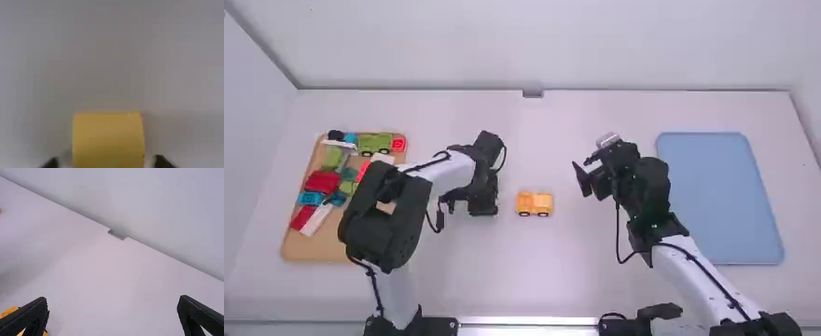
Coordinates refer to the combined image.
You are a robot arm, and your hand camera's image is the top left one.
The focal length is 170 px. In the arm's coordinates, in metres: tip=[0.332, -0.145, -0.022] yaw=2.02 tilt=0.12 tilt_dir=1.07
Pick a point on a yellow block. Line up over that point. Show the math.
Yellow block: pixel (108, 143)
Going straight down, the gripper lands at: (107, 165)
Gap right in the picture: about 0.000 m
Gap up in the picture: about 0.025 m
Picture right, in the arm's axes = (cos(yaw), sin(yaw)) = (cos(2.02), sin(2.02)) = (-0.434, 0.901)
Picture up, in the arm's axes = (-sin(yaw), cos(yaw)) = (-0.901, -0.434)
Move = gap right * picture right + gap up * picture up = 0.000 * (-0.434, 0.901) + 0.025 * (-0.901, -0.434) = (-0.023, -0.011) m
Goal = tip + move = (0.332, -0.145) + (-0.023, -0.011) = (0.309, -0.156) m
Length of the move = sqrt((-0.023)^2 + (-0.011)^2) = 0.025 m
Lined up before moving (within 0.02 m)? 0.025 >= 0.02, so no
